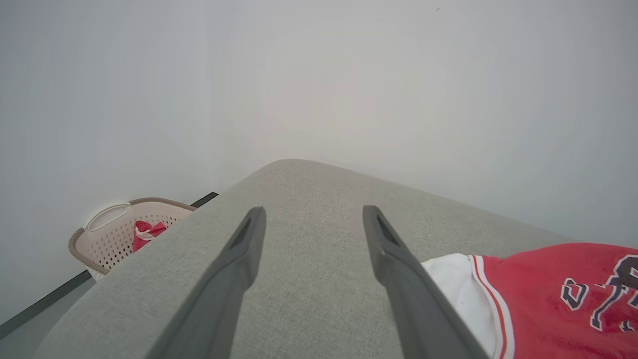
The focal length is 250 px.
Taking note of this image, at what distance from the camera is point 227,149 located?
2.735 feet

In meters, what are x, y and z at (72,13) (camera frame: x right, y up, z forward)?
(-0.438, 0.283, 0.407)

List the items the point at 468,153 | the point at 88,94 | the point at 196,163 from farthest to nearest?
1. the point at 196,163
2. the point at 468,153
3. the point at 88,94

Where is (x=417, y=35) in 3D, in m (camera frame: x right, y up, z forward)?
(0.212, 0.291, 0.515)

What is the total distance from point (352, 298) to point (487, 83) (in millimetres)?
532

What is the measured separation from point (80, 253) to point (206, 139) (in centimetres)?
46.0

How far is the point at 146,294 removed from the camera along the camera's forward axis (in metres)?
0.236

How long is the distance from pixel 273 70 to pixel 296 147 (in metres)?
0.220

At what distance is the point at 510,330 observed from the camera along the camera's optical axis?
0.215 metres

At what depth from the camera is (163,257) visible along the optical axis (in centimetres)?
27.7

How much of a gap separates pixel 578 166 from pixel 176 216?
1.020m

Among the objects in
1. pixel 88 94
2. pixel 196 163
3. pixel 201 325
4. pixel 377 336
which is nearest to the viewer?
pixel 201 325

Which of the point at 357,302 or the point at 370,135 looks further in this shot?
the point at 370,135

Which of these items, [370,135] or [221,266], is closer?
[221,266]

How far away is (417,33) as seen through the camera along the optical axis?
0.514m

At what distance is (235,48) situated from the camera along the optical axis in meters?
0.661

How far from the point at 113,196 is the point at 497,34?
929 mm

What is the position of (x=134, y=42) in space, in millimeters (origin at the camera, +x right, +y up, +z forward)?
(-402, 286, 522)

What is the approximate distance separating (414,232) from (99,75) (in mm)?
653

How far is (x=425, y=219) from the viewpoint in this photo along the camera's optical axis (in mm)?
352

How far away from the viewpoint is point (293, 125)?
70.9cm

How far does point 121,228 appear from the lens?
0.612 meters
